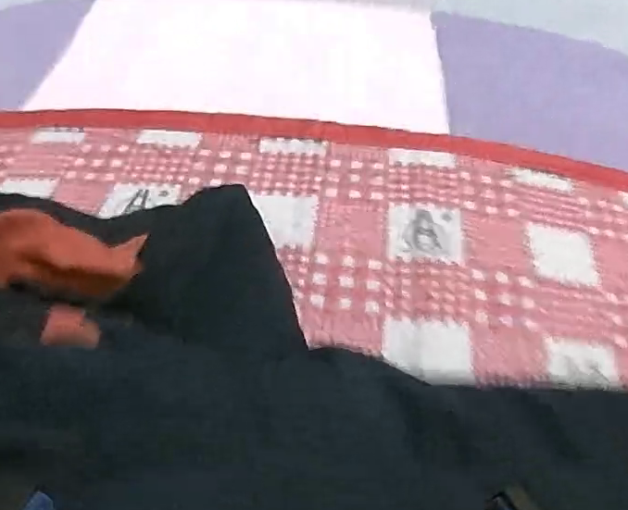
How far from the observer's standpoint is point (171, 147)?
0.359 m

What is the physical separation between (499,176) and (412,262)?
0.103m

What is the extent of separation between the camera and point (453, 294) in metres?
0.281

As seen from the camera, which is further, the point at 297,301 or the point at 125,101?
the point at 125,101

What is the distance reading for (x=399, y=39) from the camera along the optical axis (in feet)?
1.552

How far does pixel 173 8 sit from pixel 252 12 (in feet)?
0.264

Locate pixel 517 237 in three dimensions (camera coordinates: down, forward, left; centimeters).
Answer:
(-1.2, 31.4, -11.7)

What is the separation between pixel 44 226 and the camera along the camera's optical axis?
25.9cm

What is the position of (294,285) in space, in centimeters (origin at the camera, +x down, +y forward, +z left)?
(1.5, 28.3, 1.0)

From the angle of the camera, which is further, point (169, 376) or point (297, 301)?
point (297, 301)

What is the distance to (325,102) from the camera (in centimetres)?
39.8

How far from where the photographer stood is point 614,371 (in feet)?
0.842

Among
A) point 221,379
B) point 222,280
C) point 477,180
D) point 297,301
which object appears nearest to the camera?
point 221,379

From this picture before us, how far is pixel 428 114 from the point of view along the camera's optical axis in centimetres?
39.6

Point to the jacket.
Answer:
(385,448)

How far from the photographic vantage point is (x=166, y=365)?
6.55 inches

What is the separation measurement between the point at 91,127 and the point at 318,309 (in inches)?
8.79

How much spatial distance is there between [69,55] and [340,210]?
0.309 meters
